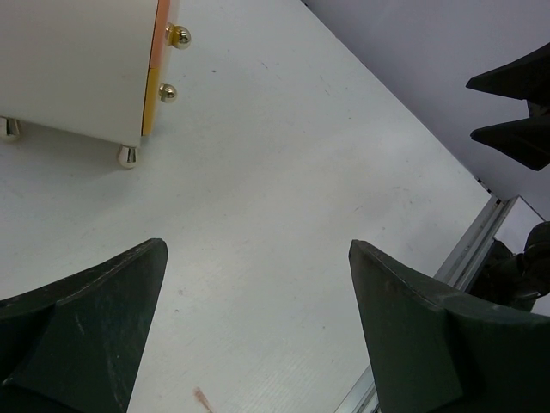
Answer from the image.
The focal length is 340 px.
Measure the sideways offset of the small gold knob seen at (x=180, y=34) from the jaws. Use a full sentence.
Seen from the wrist camera, the small gold knob seen at (x=180, y=34) is offset from the fingertips by 8.7 centimeters to the left.
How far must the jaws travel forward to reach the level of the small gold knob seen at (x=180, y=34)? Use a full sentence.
The along-axis distance from the fingertips to the small gold knob seen at (x=180, y=34) works out to 27.7 centimeters.
